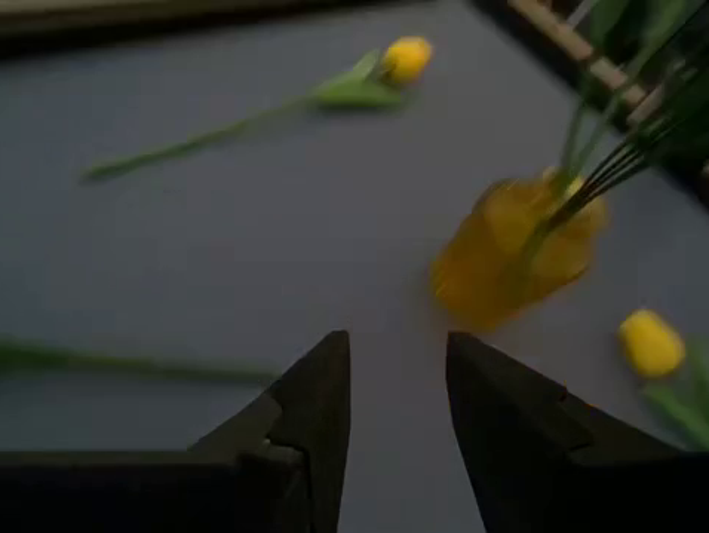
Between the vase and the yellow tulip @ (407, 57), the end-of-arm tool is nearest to the vase.
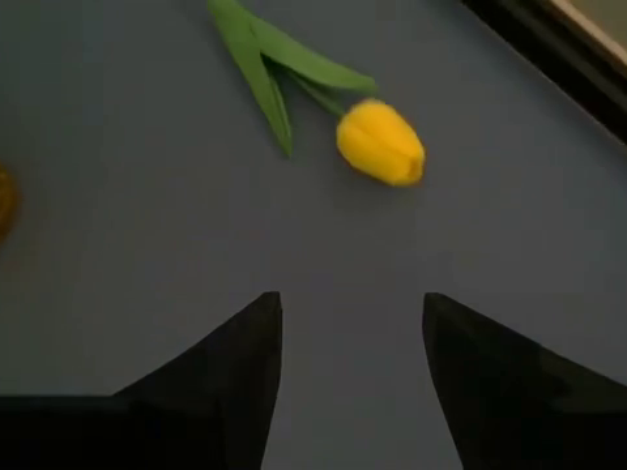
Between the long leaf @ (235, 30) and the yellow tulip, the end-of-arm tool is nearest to the yellow tulip.
